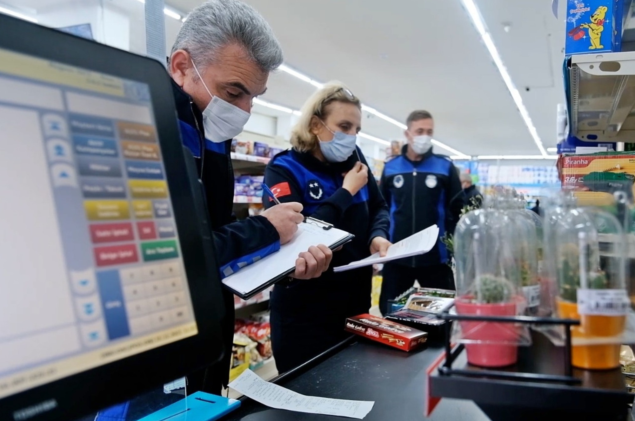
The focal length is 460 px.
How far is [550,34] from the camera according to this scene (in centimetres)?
600

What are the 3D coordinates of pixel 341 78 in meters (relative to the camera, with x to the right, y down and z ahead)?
(0.43, -2.37, 8.27)

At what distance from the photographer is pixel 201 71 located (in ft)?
4.20

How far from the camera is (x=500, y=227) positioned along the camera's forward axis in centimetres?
56

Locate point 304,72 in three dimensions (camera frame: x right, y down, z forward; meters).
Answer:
(-0.23, -2.39, 7.98)

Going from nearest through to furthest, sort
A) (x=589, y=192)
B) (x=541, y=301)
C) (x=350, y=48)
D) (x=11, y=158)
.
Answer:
(x=11, y=158) → (x=541, y=301) → (x=589, y=192) → (x=350, y=48)

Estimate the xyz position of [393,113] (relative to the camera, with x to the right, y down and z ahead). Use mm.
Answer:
(1900, -2449, 11547)

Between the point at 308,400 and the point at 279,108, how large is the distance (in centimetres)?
1134

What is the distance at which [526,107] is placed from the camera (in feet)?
35.4

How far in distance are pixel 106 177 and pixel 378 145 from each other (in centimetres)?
1771

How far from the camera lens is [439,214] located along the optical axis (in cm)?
299

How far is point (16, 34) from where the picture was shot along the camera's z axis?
0.39 m

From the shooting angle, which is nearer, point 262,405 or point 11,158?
point 11,158

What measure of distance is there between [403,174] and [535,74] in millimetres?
6159

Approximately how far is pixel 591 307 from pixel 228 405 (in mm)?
563

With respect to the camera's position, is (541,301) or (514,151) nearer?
(541,301)

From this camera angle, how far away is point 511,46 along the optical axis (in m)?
6.51

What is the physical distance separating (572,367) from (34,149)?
571 millimetres

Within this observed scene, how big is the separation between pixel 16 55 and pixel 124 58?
0.10m

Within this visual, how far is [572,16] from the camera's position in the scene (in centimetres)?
115

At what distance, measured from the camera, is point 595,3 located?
43.8 inches

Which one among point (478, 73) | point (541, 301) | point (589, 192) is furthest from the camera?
point (478, 73)

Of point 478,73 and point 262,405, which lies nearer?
point 262,405
